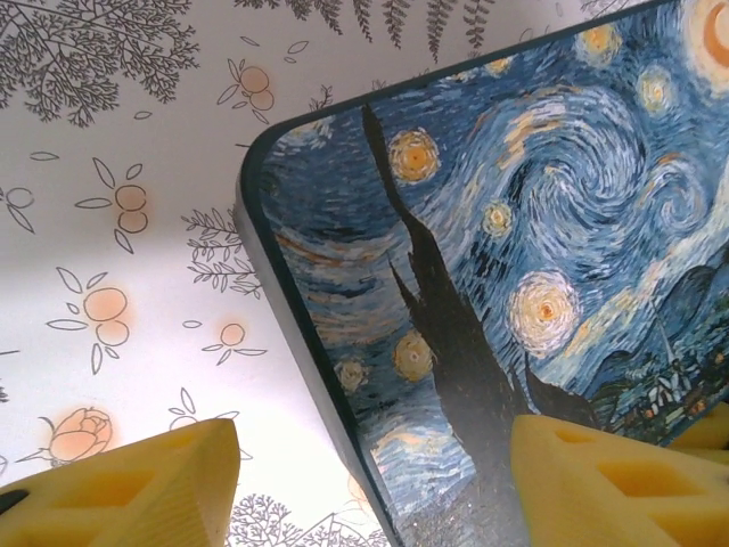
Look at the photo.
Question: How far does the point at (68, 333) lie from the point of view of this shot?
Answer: 14.5 cm.

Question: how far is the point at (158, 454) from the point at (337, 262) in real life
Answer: 4.9 cm.

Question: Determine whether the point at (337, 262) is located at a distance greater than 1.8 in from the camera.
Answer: Yes.

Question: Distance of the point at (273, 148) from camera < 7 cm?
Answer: No.

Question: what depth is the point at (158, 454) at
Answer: 7.4 cm.

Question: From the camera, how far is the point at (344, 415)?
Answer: 9.8 cm.

